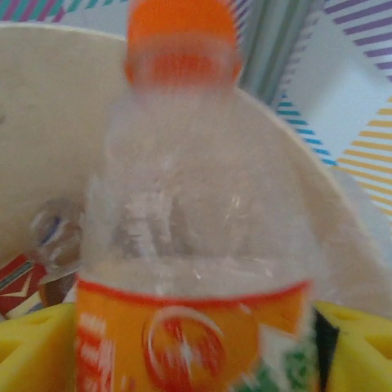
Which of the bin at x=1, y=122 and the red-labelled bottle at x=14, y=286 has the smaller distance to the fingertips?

the bin

